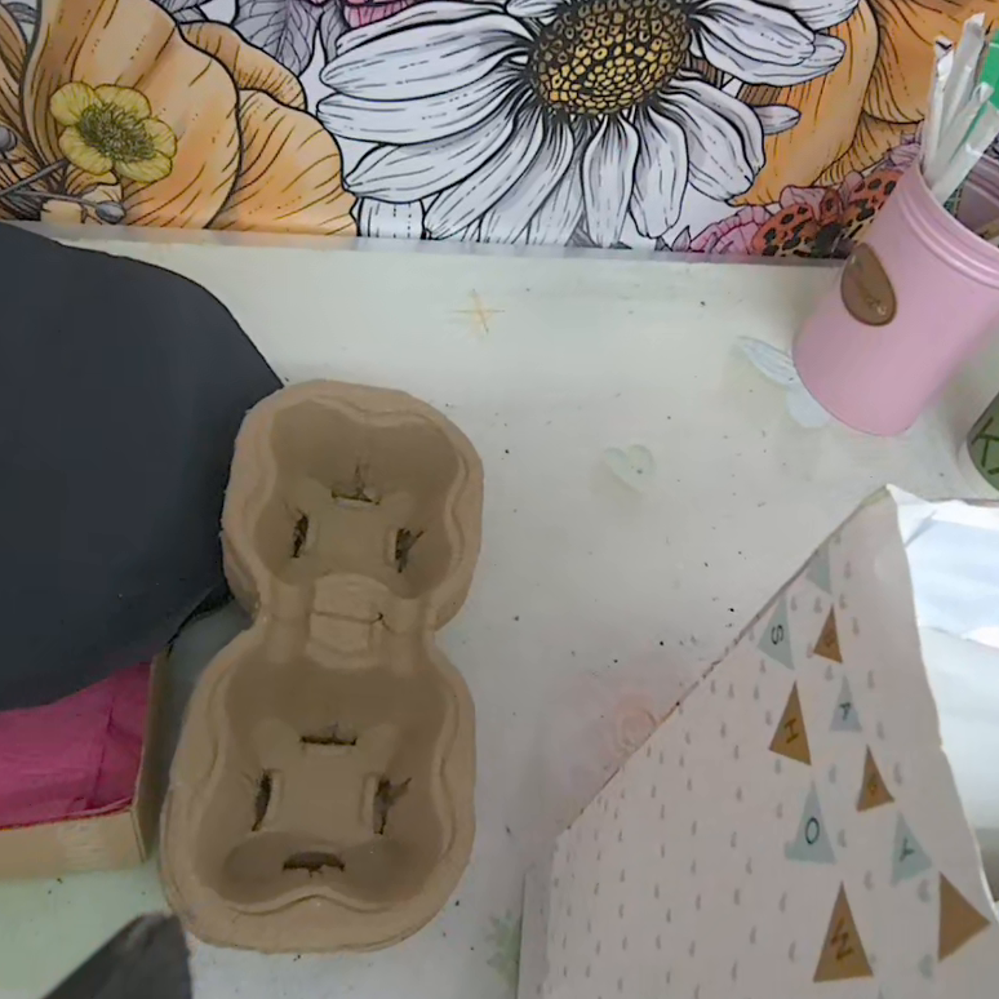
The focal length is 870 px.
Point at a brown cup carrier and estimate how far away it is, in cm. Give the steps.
Location: (316, 837)
Edge pixels: (298, 950), (386, 389)
Size in the image = √((386 − 298)² + (950 − 389)²) = 568 px
Physical size ≈ 21.5 cm
Distance = focal length × physical size ÷ size in the image = 870 × 21.5 ÷ 568 = 32.9 cm
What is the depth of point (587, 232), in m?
0.649
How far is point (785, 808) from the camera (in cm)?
19.3
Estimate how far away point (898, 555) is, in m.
0.172
